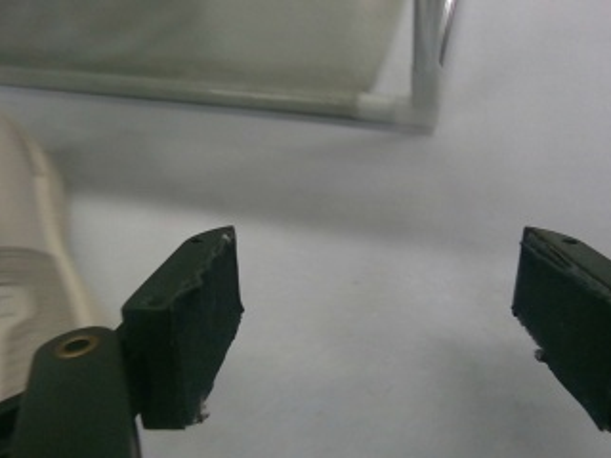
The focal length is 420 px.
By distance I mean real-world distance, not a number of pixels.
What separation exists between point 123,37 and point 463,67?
7.90 inches

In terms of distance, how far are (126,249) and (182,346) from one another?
0.107 meters

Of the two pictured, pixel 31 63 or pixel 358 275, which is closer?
pixel 358 275

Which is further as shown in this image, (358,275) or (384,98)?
(384,98)

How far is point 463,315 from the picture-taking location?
0.416 feet

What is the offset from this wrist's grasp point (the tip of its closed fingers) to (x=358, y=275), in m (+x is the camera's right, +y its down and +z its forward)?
(0.000, 0.007, 0.030)

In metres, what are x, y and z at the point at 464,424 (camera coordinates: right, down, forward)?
(0.044, 0.054, 0.110)

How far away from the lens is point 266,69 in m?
0.218

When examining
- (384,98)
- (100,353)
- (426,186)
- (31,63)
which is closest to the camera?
(100,353)

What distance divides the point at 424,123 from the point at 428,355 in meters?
0.099

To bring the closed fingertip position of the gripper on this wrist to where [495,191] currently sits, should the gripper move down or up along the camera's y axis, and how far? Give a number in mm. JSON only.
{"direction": "up", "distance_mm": 23}

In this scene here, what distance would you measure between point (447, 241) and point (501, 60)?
111 mm

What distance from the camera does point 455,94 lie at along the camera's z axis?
0.186m

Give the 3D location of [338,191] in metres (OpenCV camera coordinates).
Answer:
(0.014, -0.015, 0.164)

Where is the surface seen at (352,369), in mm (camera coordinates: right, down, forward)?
(14, 42, 124)

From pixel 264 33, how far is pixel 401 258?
0.166 metres

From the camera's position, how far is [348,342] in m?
0.128

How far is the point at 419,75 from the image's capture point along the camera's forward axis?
15.7 cm

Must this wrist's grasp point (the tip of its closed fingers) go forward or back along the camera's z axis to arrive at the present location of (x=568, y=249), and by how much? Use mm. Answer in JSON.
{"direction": "back", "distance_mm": 32}

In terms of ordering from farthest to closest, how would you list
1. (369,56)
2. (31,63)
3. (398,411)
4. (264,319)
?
(31,63) > (369,56) > (264,319) > (398,411)

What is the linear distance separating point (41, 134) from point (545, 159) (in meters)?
0.234

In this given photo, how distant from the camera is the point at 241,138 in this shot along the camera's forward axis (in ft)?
0.626

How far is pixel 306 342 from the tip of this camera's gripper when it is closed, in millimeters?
38

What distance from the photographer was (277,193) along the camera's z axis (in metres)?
0.168

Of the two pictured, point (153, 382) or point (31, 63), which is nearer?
point (153, 382)

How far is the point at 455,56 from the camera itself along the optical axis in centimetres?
20.2

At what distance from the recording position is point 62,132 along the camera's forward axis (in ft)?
0.702
